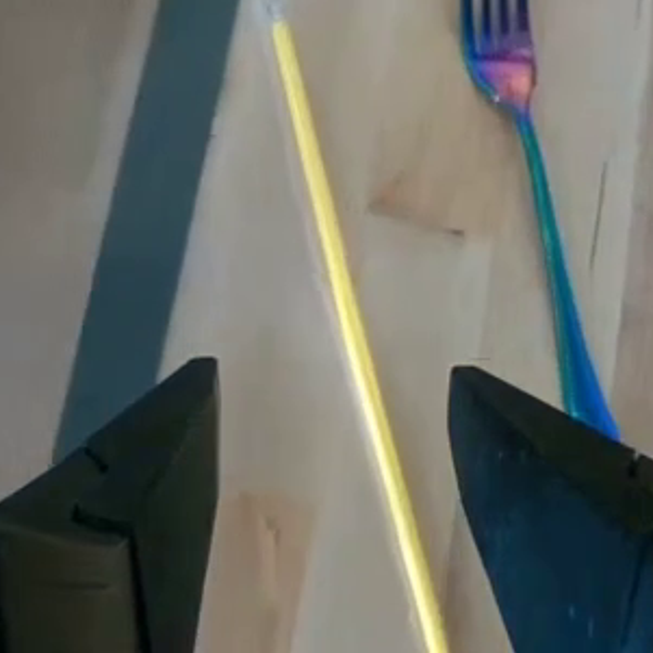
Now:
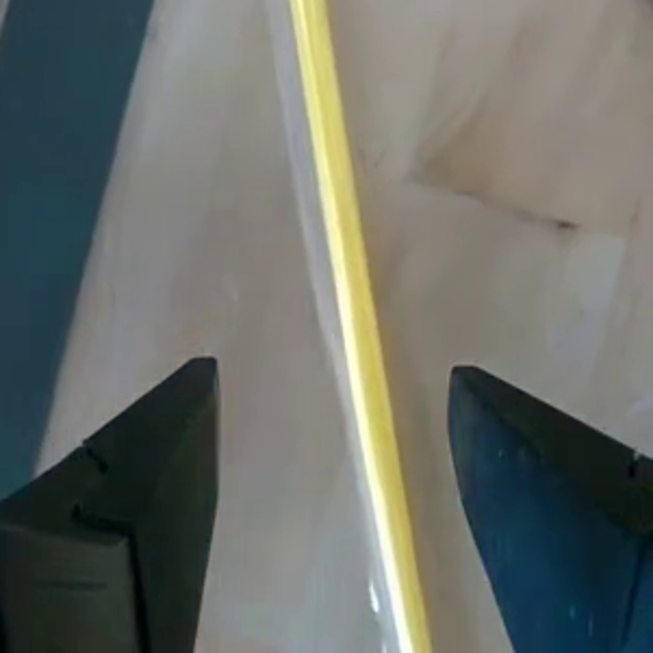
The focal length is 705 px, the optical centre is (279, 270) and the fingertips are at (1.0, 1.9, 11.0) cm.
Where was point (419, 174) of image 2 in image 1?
[372, 208]
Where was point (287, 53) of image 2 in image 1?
[291, 143]
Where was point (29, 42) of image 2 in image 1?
[142, 145]
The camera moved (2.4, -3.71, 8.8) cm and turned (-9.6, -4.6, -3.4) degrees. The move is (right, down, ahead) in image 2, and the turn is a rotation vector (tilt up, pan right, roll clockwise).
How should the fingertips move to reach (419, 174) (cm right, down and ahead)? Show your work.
In image 1: (372, 208)
Lens distortion: small
Without the rotation = (372, 208) rotated by (9.6, 4.6, 3.4) degrees = (441, 92)
Shift in y = 92 - 174 = -82 px
Pixels from centre = 92 - 270 = -178 px
Depth = (focal length · move down - pixels from centre · move ahead) / shift = (705 · (-3.71) - (-178) · 8.8) / (-82) = (-2615.55 - (-1566.4)) / (-82) = -1049.15 / (-82) = 12.8 cm
Right of the camera = (x - centre x) · depth / focal length = (419 - 279) · 12.8 / 705 = 2.5 cm
Down from the camera = (y - centre y) · depth / focal length = (174 - 270) · 12.8 / 705 = -1.7 cm
Offset = (right, down, depth) - fingertips = (2.5, -1.7, 12.8) - (1.0, 1.9, 11.0) = (1.5, -3.6, 1.8) cm
Would the fingertips close on that exact spot? no
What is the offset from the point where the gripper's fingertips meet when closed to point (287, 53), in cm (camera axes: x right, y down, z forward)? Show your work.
In image 1: (291, 143)
Lens distortion: small
Without the rotation = (291, 143) rotated by (9.6, 4.6, 3.4) degrees = (361, 18)
Shift in x = 361 - 287 = 74 px
Pixels from centre = 361 - 279 = 82 px
Depth = (focal length · move right - pixels from centre · move ahead) / shift = (705 · 2.4 - 82 · 8.8) / 74 = (1692 - 721.6) / 74 = 970.4 / 74 = 13.1 cm
Right of the camera = (x - centre x) · depth / focal length = (287 - 279) · 13.1 / 705 = 0.1 cm
Down from the camera = (y - centre y) · depth / focal length = (53 - 270) · 13.1 / 705 = -4.0 cm
Offset = (right, down, depth) - fingertips = (0.1, -4.0, 13.1) - (1.0, 1.9, 11.0) = (-0.9, -5.9, 2.1) cm
Would the fingertips close on that exact spot? no
